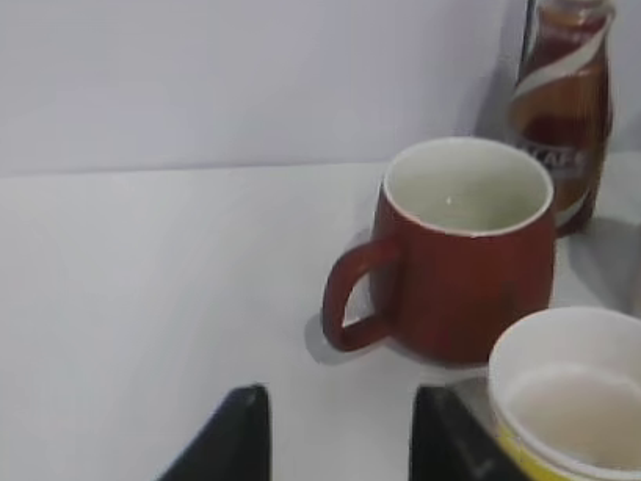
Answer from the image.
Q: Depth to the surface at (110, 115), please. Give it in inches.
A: 19.7
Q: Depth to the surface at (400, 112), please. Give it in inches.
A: 19.8
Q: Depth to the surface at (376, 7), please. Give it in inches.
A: 18.1
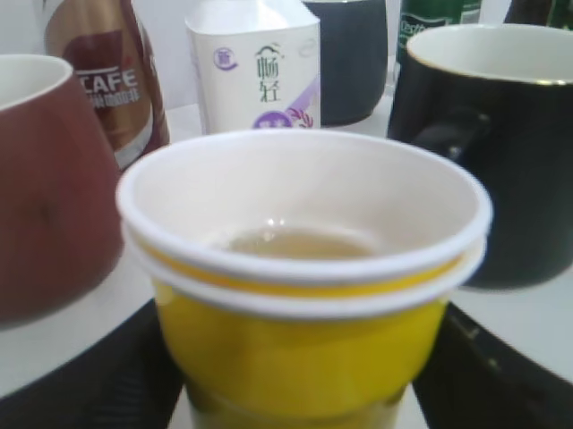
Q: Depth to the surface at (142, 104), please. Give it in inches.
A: 10.2
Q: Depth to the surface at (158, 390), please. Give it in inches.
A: 3.5
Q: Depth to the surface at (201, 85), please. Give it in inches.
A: 7.8
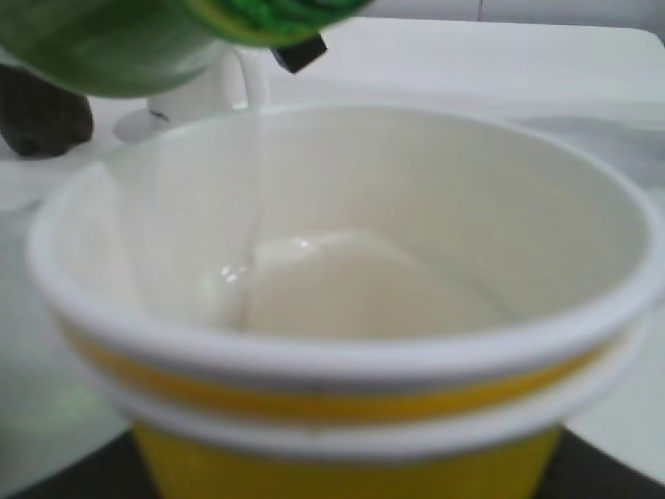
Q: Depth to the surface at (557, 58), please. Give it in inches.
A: 19.0
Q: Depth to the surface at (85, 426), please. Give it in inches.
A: 7.1
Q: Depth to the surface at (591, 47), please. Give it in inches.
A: 19.8
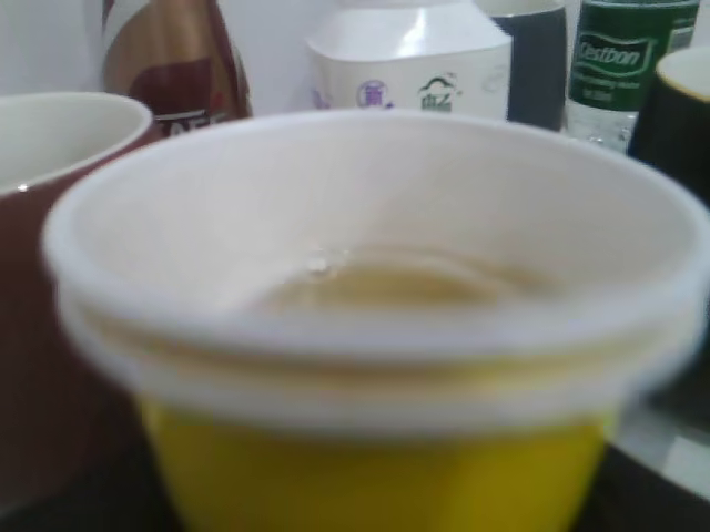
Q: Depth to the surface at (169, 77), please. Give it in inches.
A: 8.0
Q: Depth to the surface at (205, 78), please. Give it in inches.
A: 8.2
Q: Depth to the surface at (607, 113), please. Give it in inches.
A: 12.3
